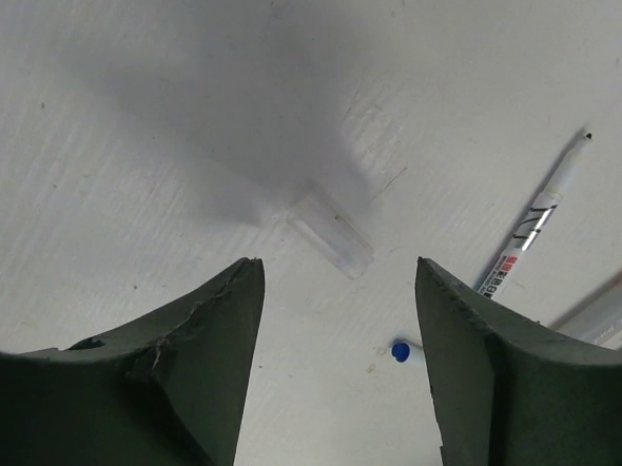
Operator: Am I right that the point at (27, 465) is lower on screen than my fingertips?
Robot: yes
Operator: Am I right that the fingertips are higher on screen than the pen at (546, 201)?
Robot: no
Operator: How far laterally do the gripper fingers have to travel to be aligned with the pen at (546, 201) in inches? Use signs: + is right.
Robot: +3.7
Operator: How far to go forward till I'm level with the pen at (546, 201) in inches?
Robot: 1.7
